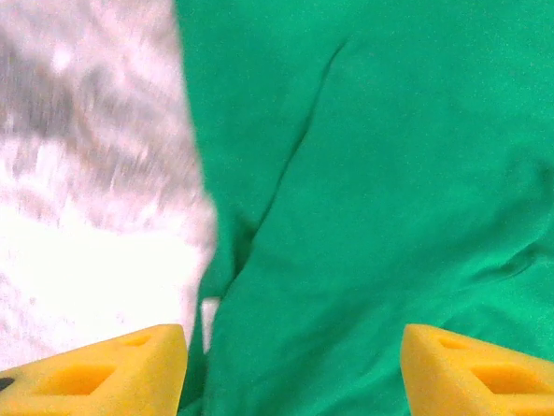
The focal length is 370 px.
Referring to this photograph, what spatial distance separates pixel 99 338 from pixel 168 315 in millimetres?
40

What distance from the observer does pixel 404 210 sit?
0.223 metres

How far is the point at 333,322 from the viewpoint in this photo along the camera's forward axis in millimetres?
217

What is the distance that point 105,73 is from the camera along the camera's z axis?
0.711 feet

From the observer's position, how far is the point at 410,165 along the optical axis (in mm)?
225

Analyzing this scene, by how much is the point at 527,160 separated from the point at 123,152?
0.847 ft

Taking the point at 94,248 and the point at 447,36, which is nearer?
the point at 94,248

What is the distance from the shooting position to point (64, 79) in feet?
0.702

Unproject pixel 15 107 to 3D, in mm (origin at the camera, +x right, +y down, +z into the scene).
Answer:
(-148, -57, 210)

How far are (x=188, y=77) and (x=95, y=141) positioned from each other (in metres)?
0.066

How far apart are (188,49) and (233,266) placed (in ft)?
0.436

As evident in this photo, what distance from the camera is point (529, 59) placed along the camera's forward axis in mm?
244

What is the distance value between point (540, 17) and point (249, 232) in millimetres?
250

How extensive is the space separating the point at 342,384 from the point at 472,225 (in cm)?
12.8

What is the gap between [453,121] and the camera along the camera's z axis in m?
0.231

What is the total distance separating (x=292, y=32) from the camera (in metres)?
0.220

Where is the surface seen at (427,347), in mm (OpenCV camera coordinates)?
(32, 29, 76)

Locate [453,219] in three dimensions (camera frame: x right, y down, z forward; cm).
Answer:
(11.2, 0.7, 22.7)

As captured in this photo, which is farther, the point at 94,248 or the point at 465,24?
the point at 465,24

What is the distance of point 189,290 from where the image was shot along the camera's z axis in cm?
21.6

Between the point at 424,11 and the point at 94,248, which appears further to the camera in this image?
the point at 424,11
